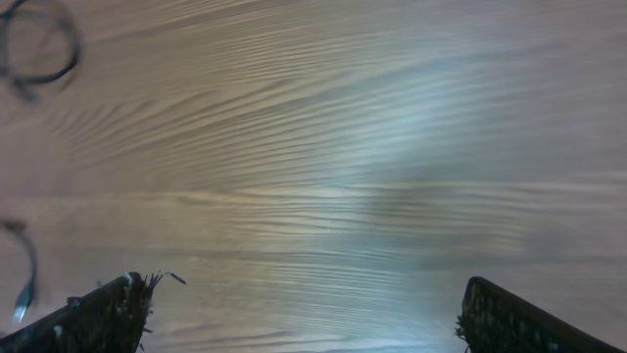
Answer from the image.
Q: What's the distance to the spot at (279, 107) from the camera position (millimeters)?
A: Roughly 357 millimeters
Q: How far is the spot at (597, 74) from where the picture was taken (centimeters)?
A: Roughly 27.4 centimeters
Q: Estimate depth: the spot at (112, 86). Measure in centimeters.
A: Roughly 42.3 centimeters
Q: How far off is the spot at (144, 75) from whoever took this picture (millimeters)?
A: Roughly 407 millimeters
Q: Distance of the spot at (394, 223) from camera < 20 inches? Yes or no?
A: Yes
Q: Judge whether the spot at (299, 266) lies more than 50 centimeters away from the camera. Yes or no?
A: No
